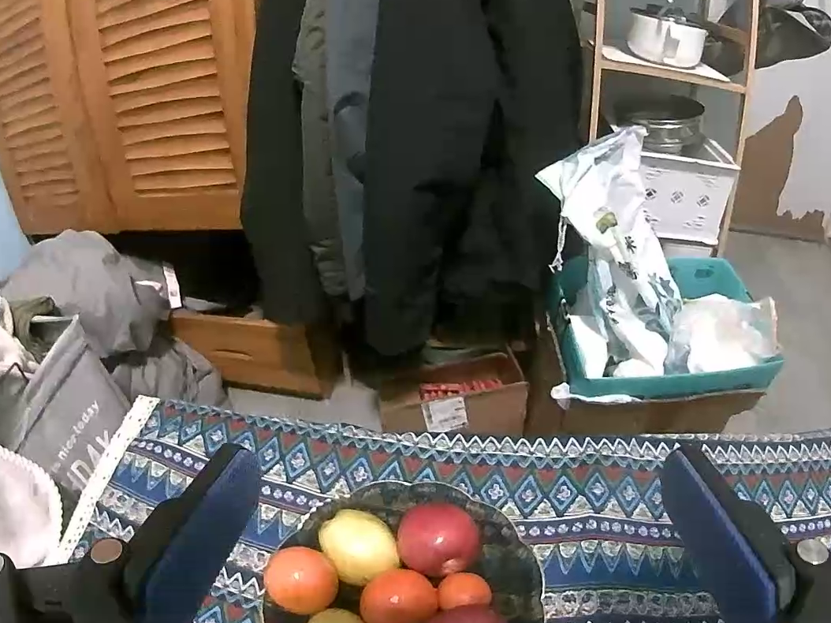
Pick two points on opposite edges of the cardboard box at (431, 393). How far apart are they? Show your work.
Physical span ≈ 28.9 cm
Edge pixels: (379, 393), (527, 393)
Apparent span = 527 − 379 = 148 px
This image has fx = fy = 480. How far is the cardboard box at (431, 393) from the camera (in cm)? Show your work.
Distance = focal length × physical span ÷ apparent span = 480 × 28.9 ÷ 148 = 93.7 cm
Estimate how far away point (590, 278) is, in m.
0.696
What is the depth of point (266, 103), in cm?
57.3
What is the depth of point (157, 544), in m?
0.067
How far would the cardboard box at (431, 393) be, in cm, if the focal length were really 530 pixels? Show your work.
Distance = focal length × physical span ÷ apparent span = 530 × 28.9 ÷ 148 = 103.5 cm
